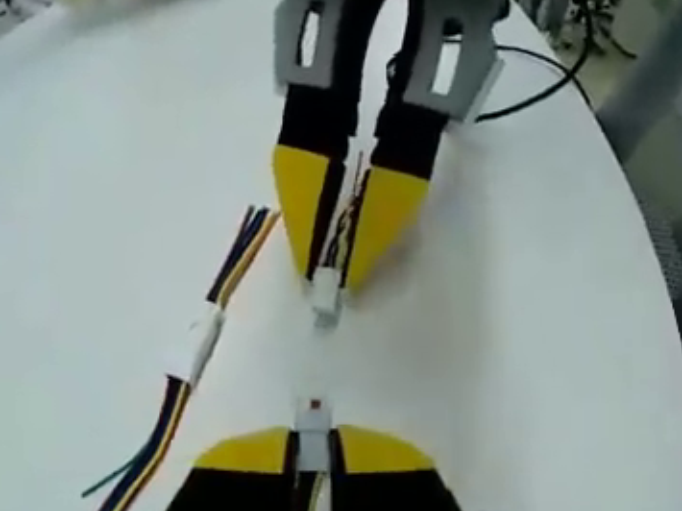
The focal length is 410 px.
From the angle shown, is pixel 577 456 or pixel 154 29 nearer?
pixel 577 456

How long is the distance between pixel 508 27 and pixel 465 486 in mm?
482

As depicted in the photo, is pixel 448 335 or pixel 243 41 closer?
pixel 448 335

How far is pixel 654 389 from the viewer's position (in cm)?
13.4

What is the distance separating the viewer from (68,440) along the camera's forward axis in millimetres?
124

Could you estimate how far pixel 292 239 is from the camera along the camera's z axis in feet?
0.48

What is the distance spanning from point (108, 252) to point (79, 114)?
19.1 centimetres

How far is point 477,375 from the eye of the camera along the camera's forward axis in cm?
14.7

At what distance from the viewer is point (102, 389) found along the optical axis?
140mm

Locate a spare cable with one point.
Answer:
(200, 350)

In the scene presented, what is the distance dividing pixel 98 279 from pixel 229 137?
0.410 ft

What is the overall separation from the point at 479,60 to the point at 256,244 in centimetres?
12.6

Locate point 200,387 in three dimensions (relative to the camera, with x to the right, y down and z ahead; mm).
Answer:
(-54, 51, 144)

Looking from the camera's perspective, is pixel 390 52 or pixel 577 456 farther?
pixel 390 52

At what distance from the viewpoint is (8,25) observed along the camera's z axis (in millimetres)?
2040

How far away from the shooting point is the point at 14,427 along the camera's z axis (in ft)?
0.40

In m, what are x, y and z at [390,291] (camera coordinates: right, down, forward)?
(0.021, 0.015, 0.173)

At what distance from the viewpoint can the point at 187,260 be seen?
184mm

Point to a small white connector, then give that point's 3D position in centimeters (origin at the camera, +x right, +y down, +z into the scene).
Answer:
[316,417], at (-0.8, 5.3, 12.5)
